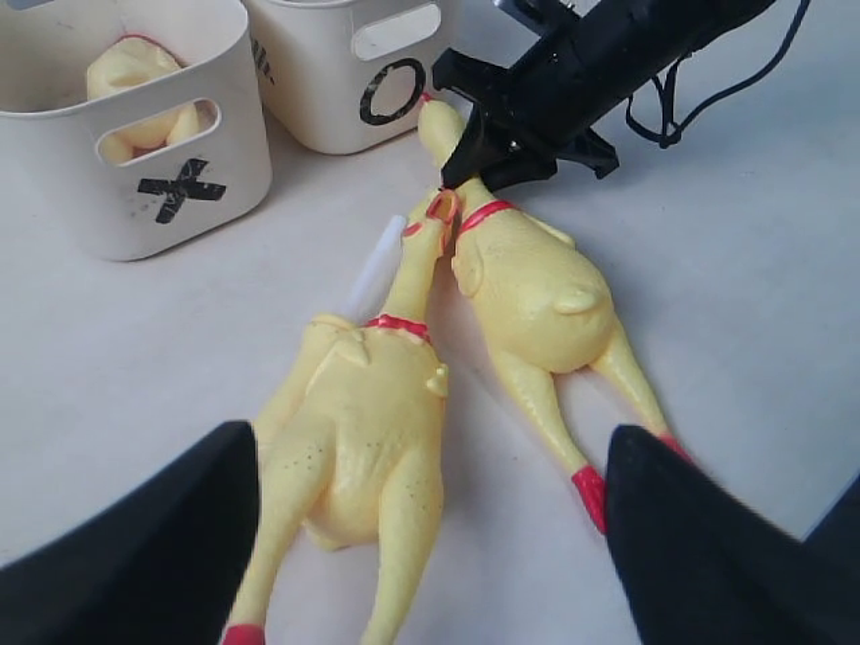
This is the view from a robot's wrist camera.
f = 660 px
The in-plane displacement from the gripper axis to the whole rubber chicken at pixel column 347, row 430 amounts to 4 cm to the left and 11 cm down.
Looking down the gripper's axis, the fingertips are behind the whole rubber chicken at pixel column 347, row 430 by 19 cm.
